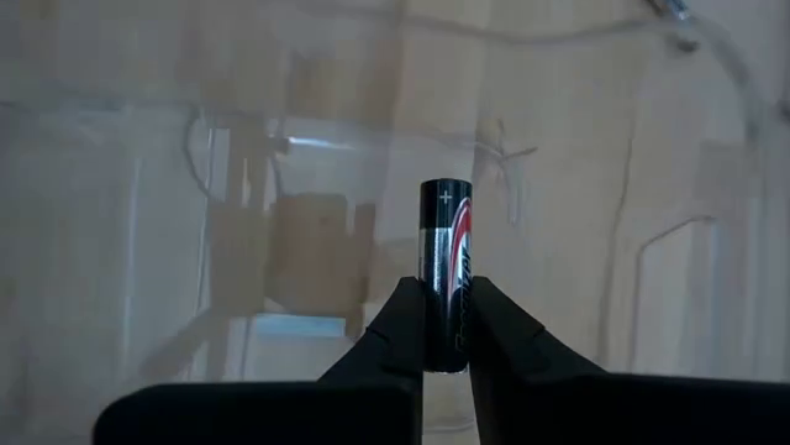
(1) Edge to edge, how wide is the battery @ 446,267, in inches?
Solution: Roughly 0.5 inches.
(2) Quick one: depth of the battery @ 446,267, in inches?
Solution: Roughly 3.7 inches.
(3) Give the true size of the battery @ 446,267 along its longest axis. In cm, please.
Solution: Roughly 4.4 centimeters.
